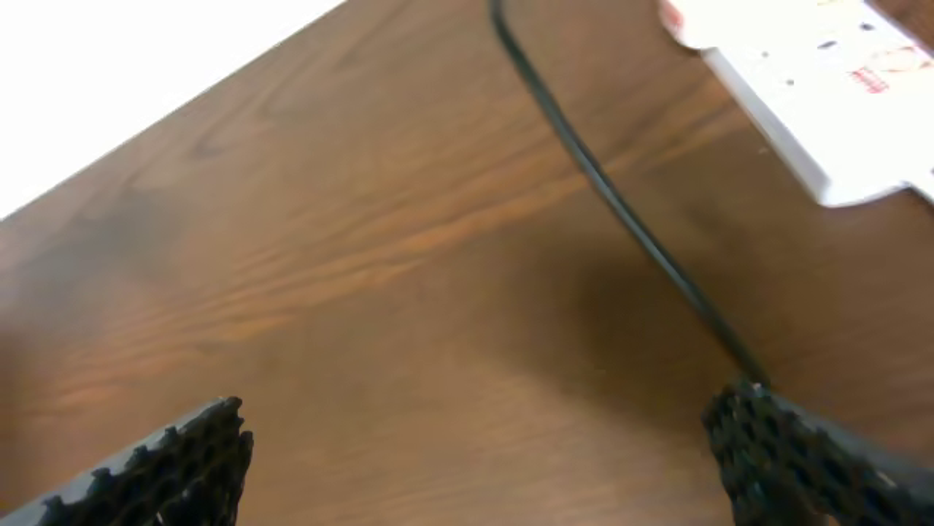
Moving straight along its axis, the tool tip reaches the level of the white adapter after 6.4 in.
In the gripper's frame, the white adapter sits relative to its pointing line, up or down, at 2.4 in up.
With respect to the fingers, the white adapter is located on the right.
